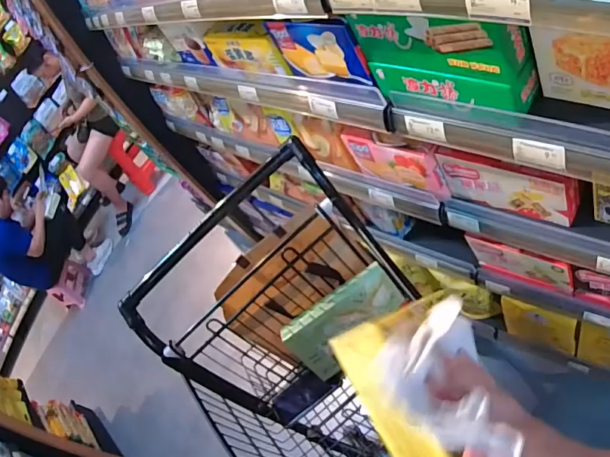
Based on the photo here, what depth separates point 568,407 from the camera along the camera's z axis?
1.369 meters

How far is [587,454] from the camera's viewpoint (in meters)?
0.247

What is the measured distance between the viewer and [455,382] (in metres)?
0.309

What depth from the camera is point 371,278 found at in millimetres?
875

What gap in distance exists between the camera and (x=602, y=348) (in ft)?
3.449

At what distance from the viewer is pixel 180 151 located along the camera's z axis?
2.009 metres

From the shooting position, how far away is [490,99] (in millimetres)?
517

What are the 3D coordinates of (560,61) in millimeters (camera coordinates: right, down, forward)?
(283, -192, 446)

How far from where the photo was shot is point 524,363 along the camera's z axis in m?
1.353

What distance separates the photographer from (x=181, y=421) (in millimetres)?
2277
